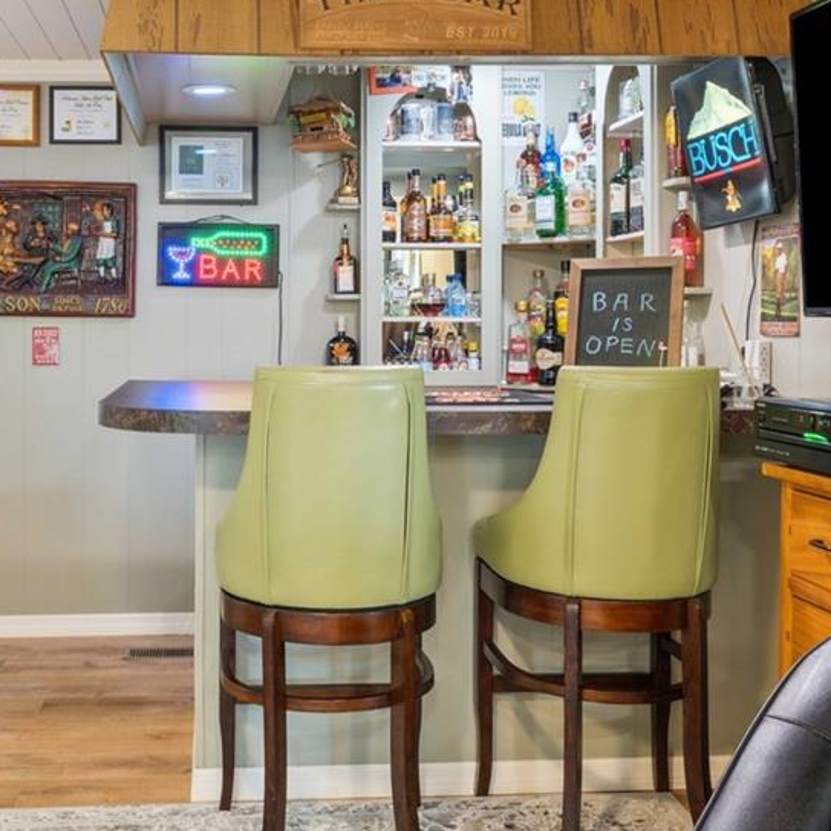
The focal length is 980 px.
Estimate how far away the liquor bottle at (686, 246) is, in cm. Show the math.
Opposite edges: (685, 204), (688, 287)
Physical size ≈ 27.3 cm
Size in the image = √((688 − 685)² + (287 − 204)²) = 83 px
Distance = focal length × physical size ÷ size in the image = 980 × 27.3 ÷ 83 = 322.3 cm
